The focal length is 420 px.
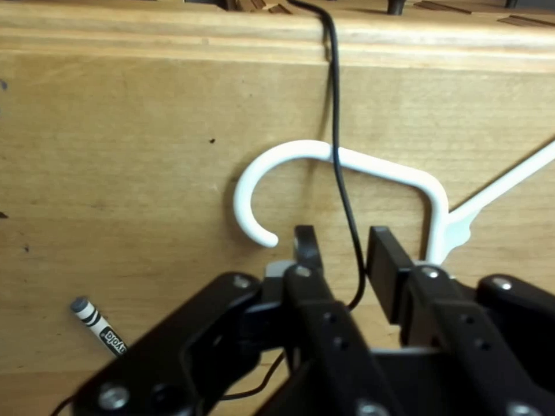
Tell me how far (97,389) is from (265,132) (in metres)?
0.13

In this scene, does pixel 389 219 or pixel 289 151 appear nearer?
pixel 289 151

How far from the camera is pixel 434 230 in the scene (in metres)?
0.22

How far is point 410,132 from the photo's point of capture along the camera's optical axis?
7.65 inches

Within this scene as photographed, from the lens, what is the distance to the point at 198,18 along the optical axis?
0.17 meters

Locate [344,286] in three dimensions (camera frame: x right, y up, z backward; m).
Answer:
(0.037, -0.044, -0.237)

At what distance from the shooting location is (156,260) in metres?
0.21

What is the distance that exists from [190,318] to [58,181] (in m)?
0.12

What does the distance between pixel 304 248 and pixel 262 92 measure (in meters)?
0.07

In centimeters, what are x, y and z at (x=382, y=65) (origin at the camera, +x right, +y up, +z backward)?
(4.3, 5.9, -17.8)

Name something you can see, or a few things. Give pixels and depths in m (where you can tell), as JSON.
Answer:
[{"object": "white cylindrical crayon", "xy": [100, 326], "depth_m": 0.223}, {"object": "slim white triangular coat hanger", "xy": [437, 203]}, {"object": "thin black cable", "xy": [335, 104]}]

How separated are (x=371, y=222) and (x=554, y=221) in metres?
0.10

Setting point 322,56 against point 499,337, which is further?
point 322,56

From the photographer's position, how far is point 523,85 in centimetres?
19.0

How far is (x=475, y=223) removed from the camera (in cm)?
22.6

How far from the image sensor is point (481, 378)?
0.08 meters

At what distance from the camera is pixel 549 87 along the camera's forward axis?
0.19 metres

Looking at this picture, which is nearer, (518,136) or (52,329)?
(518,136)
